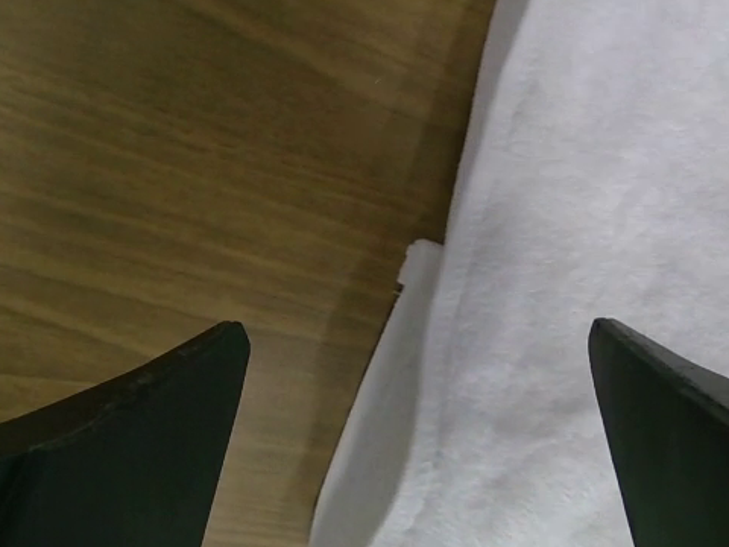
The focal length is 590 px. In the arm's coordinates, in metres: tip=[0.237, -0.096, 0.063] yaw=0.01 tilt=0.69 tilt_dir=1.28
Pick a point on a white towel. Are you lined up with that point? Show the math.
White towel: pixel (682, 172)
Where the gripper would land, going straight down: (376, 275)
Error right in the image ≈ 0.104 m
Error up in the image ≈ 0.032 m
Image right, in the arm's axes = (cos(yaw), sin(yaw)) = (cos(0.01), sin(0.01)) = (1.000, 0.010)
Image up, in the arm's axes = (-sin(yaw), cos(yaw)) = (-0.010, 1.000)
Move = error right · image right + error up · image up = 0.104 · (1.000, 0.010) + 0.032 · (-0.010, 1.000) = (0.104, 0.033) m
Target = tip + move = (0.237, -0.096) + (0.104, 0.033) = (0.341, -0.063) m
Distance to move = √(0.104² + 0.033²) = 0.109 m
Lined up (within 0.02 m)? 0.109 ≥ 0.02, so no
